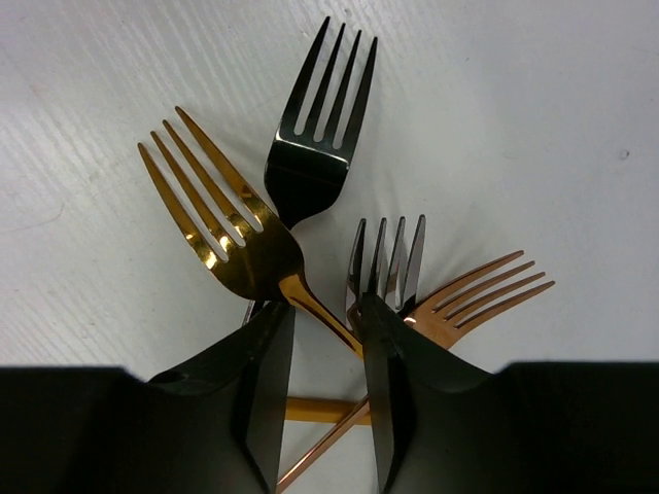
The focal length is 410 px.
Roughly how far is the spot at pixel 203,58 from the spot at pixel 122,156 in the actual scene (cm)? 4.1
Estimate depth: the spot at pixel 241,182. Report lengths in cm. 12.5
Range to the spot at pixel 122,156 (cm)? 13.1
How much distance separates the camera from the spot at pixel 165,167 (cm)? 13.3
